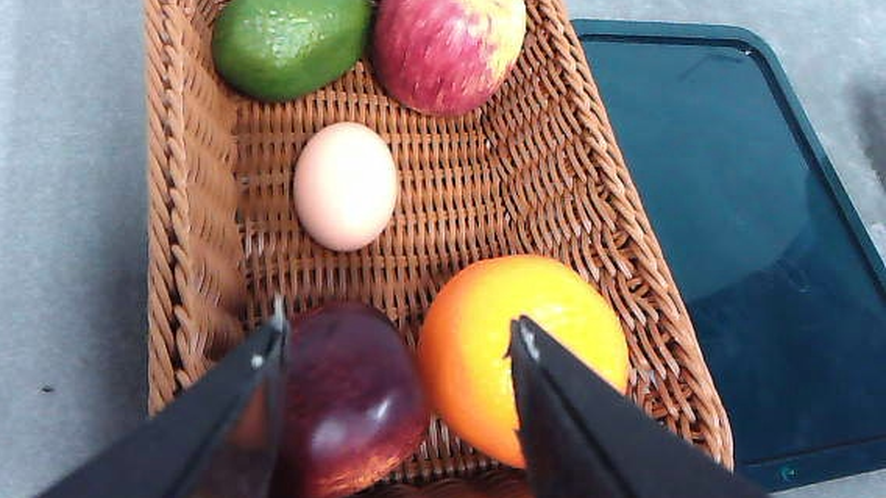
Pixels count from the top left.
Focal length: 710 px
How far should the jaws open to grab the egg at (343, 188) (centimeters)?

About 4.4 centimeters

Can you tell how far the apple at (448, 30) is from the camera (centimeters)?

About 30.9 centimeters

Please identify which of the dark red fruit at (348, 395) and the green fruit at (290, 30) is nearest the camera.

The dark red fruit

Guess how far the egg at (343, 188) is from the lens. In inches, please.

About 11.3 inches

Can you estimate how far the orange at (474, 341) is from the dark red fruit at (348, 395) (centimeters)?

About 5.1 centimeters

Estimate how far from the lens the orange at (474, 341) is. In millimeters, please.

About 247 millimeters

